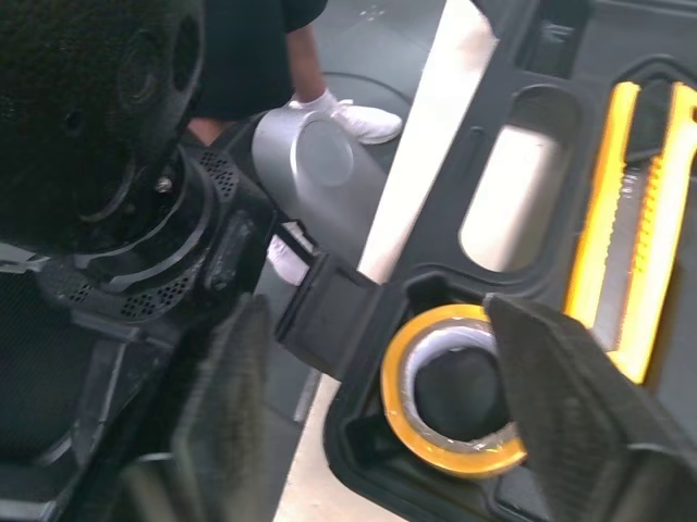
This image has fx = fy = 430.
Determine whether point (450, 323) or point (603, 193) is closer to the camera. Return JSON.
Answer:
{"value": "point (450, 323)"}
Could you estimate how far point (107, 246) is from the camera in cm? Return JSON.
Answer:
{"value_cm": 19.1}
camera to point (391, 322) distance pls
I need it in cm. Return JSON.
Answer:
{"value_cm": 13.4}
Distance from camera: which is greater, point (424, 226) or point (248, 339)? Return JSON.
Answer:
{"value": "point (424, 226)"}
Give the depth of point (541, 293) relative to the camera. I need it in cm. Return JSON.
Answer:
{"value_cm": 13.6}
